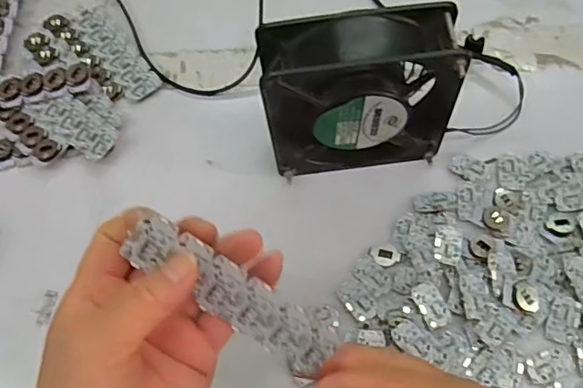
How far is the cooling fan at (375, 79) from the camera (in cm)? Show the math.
Opposite edges: (259, 86), (470, 62)
Real size ≈ 14.1 cm
Apparent size = √((470 - 259)² + (86 - 62)²) = 212 px
Focal length ≈ 530 px
Depth = focal length × real size / apparent size = 530 × 14.1 / 212 = 35.2 cm
